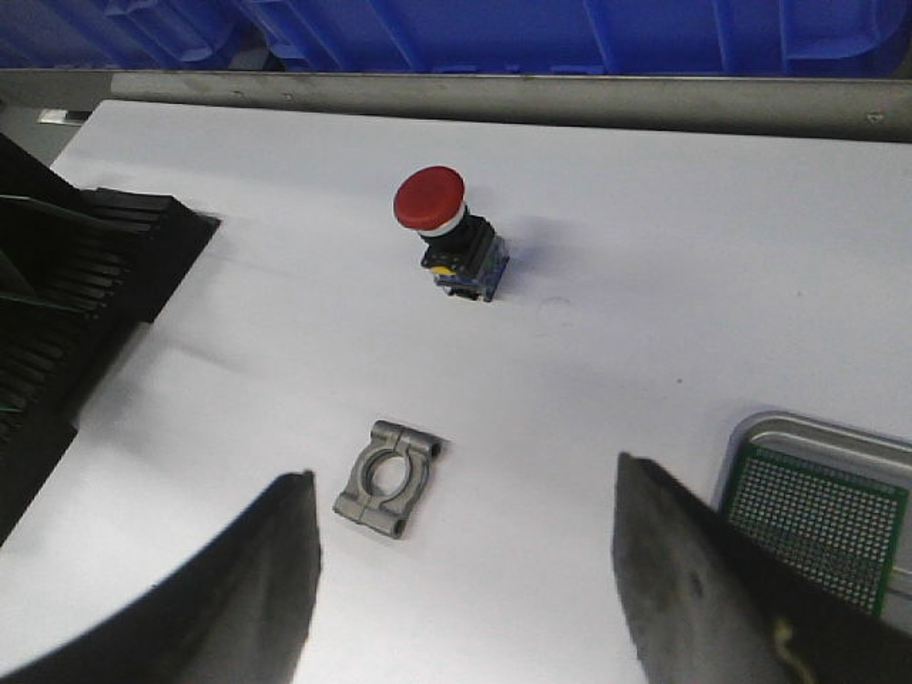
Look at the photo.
* **depth of the red button at pixel (429, 198) (cm):** 34.6
* **the red button at pixel (429, 198) grip opening (cm):** 3.8
